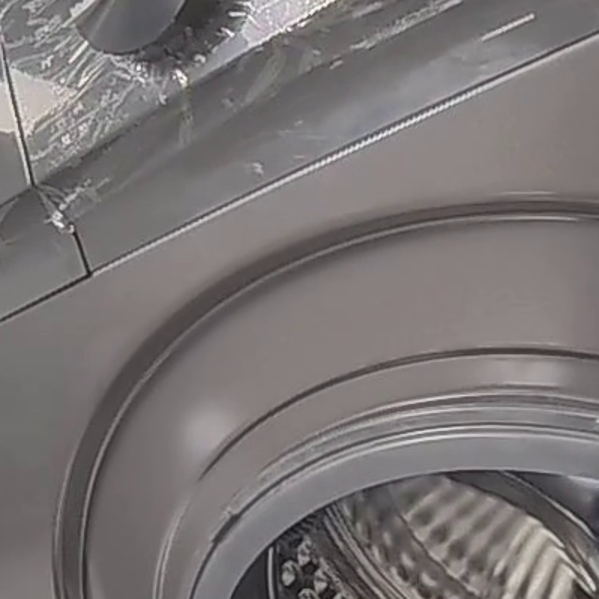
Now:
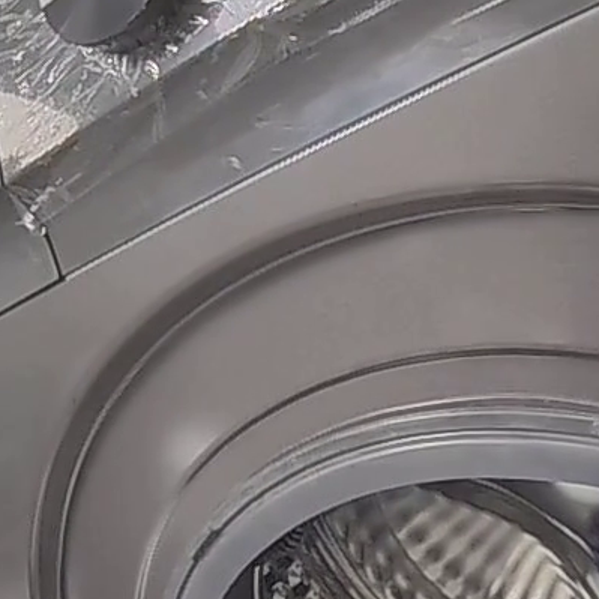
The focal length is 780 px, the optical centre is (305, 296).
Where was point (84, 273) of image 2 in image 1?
[111, 270]
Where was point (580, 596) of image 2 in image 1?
[581, 578]
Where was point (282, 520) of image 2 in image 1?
[298, 506]
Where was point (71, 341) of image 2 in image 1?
[97, 334]
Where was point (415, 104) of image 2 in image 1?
[432, 117]
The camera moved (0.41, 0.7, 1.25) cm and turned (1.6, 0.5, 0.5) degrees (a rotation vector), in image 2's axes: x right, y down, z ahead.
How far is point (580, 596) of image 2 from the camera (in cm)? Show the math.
Same point in image 1: (581, 578)
Lens distortion: too large to triangulate
Depth by eye ≈ 54.1 cm
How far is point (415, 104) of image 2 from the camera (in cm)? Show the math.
Same point in image 1: (432, 117)
Lens distortion: small
Corrected for the turn = (432, 117) rotated by (-1.6, -0.5, -0.5) degrees = (423, 139)
Parallax in y = 139 − 104 = 35 px
Pixels from centre = 139 − 296 = -157 px
Depth = (focal length × move down − pixels from centre × move ahead) / parallax = (780 × 0.7 − (-157) × 1.25) / 35 = (546 − (-196.25)) / 35 = 742.25 / 35 = 21.2 cm
